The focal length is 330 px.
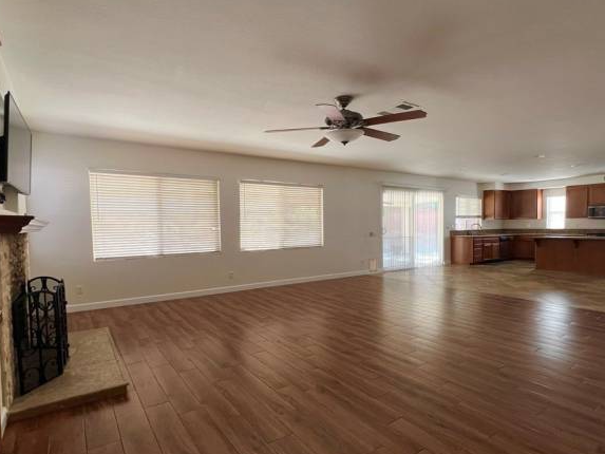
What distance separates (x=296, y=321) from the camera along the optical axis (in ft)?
13.5

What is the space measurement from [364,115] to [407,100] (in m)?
0.54

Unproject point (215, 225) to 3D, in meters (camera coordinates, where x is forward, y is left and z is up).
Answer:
(5.75, 1.55, 0.02)

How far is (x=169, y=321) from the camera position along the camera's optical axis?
409cm

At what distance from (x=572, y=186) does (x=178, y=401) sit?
11656mm

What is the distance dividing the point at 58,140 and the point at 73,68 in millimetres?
2366

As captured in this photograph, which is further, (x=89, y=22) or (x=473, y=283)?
(x=473, y=283)

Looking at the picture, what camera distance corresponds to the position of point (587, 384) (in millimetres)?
2485

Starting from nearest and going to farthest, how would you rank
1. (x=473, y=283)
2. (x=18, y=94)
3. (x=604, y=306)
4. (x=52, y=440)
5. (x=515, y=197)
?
(x=52, y=440)
(x=18, y=94)
(x=604, y=306)
(x=473, y=283)
(x=515, y=197)

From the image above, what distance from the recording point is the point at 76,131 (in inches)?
171

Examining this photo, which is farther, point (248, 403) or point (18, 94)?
point (18, 94)

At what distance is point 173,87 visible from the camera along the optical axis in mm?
3021

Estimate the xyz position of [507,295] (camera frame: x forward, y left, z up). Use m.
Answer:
(5.56, -3.41, -1.15)

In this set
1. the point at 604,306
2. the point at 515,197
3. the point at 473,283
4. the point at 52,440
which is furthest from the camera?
the point at 515,197

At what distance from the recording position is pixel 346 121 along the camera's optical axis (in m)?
3.24

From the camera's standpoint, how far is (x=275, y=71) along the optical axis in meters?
2.76

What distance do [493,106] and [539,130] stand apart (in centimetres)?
153

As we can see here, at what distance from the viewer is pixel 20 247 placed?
2742 mm

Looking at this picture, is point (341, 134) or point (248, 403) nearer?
point (248, 403)

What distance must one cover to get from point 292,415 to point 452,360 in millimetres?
1618

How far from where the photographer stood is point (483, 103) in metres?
3.60

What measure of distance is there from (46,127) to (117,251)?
1878mm

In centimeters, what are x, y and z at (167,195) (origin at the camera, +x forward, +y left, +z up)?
(525, 221, 50)
